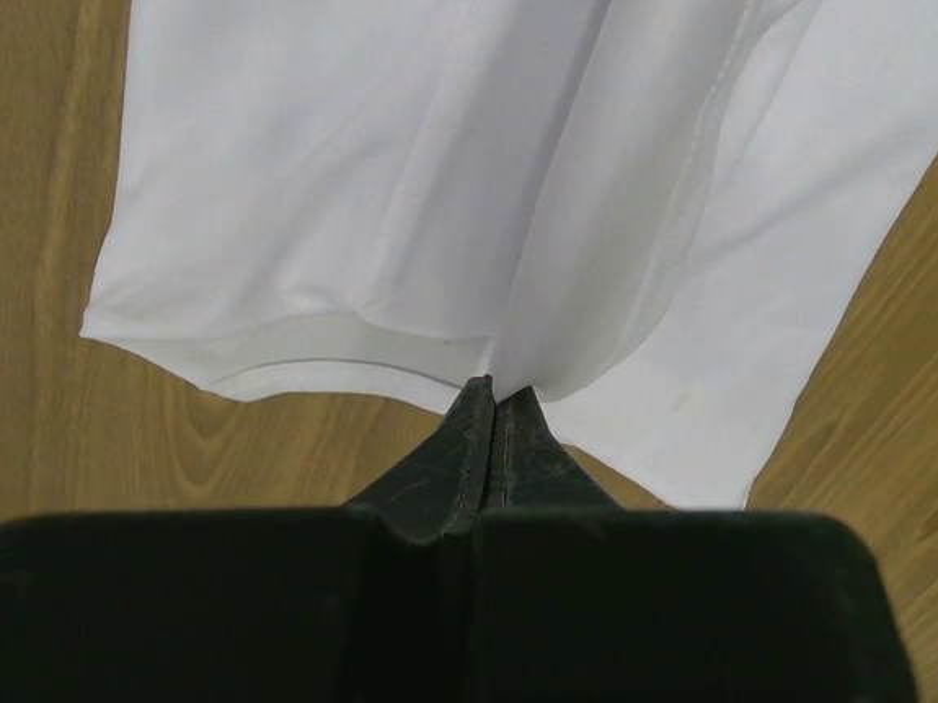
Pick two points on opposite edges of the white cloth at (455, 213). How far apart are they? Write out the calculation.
Real size ≈ 23.5 cm
Opposite edges: (115, 213), (896, 213)
Size in the image = 896 - 115 = 781 px
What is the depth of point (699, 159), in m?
0.177
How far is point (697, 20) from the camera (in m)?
0.155
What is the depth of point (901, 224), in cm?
19.2
